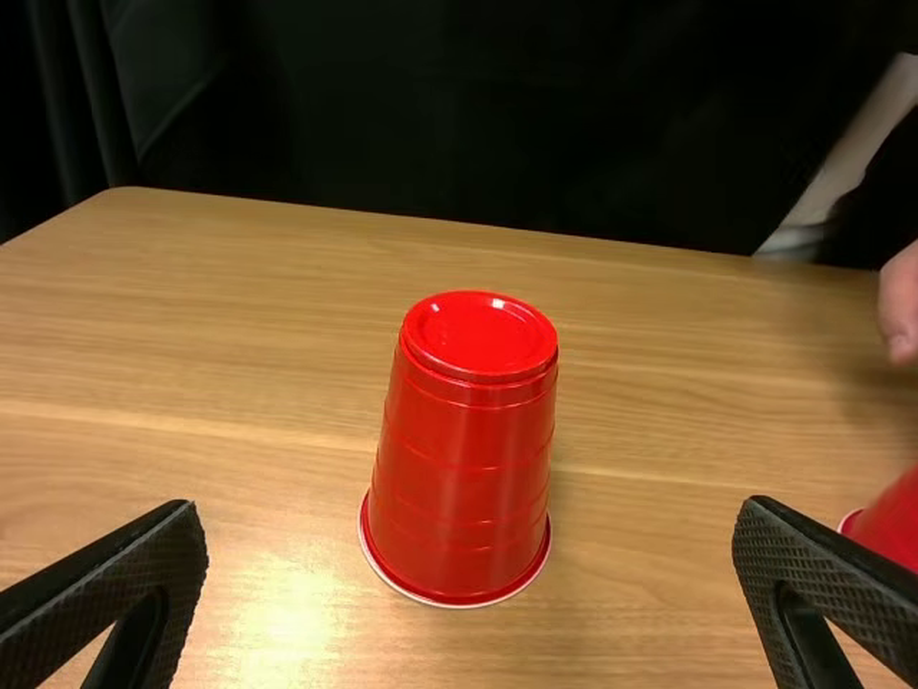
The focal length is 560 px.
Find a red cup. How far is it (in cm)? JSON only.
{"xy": [453, 513], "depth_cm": 22.1}
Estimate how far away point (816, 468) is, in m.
0.339
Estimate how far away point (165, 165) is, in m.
0.666
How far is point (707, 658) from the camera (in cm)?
23.3
